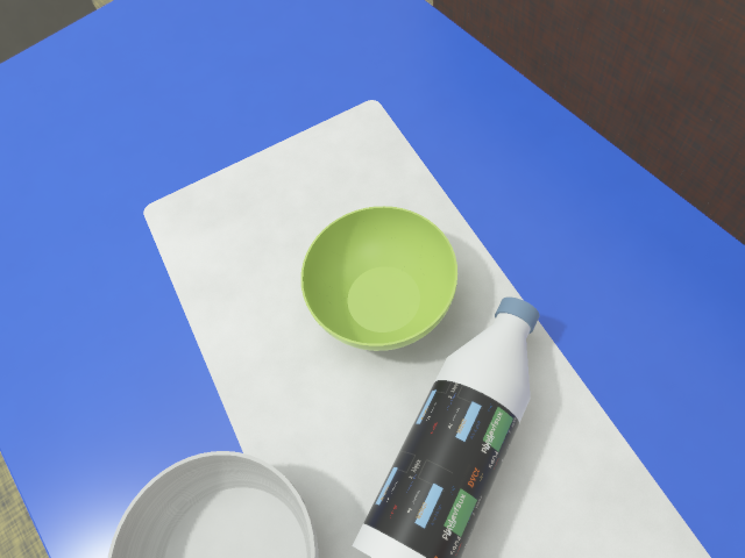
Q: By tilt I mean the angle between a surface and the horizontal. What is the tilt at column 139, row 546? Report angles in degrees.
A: 76
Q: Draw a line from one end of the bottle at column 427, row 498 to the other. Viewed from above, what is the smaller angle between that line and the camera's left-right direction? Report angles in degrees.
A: 62
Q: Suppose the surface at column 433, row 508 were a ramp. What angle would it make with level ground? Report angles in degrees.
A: 11
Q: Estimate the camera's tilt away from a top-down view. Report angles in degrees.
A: 28
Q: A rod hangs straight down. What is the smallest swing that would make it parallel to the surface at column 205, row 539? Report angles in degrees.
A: 90
